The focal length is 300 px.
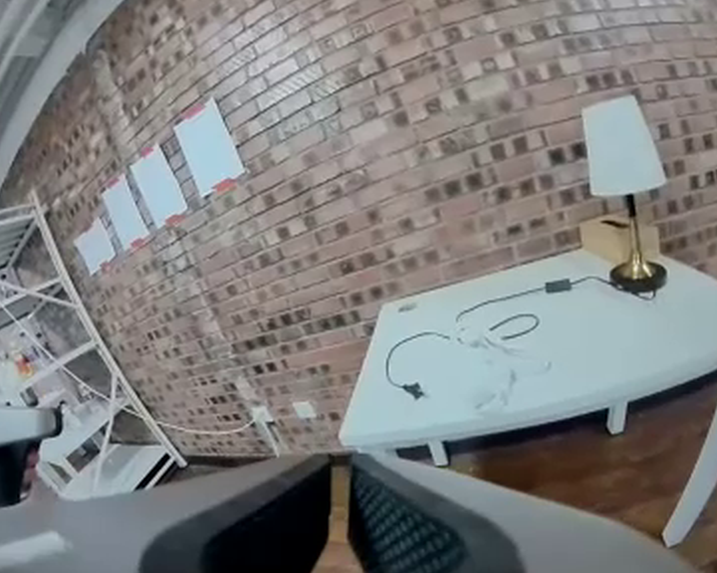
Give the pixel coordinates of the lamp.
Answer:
(622, 148)

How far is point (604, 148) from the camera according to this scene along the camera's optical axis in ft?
1.560

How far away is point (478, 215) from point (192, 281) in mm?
1112

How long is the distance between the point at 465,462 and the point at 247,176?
1393 mm

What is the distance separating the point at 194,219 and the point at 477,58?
43.28 inches

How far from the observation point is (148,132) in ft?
3.222

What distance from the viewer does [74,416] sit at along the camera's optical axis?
1216mm

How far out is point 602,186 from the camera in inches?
19.91

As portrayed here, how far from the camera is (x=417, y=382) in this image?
539mm

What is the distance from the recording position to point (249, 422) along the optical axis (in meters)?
1.372

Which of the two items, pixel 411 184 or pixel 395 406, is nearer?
pixel 395 406

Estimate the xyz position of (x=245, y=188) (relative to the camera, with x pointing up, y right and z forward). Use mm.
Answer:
(347, -386, 986)

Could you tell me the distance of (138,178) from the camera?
1.053 meters

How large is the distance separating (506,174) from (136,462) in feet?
8.322

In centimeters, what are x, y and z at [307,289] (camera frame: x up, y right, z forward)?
(-1.0, -18.1, 106.3)

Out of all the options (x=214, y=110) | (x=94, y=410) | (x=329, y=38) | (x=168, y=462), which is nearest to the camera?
(x=329, y=38)

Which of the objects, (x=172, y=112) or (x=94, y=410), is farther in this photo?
(x=94, y=410)

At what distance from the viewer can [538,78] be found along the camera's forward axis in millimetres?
711
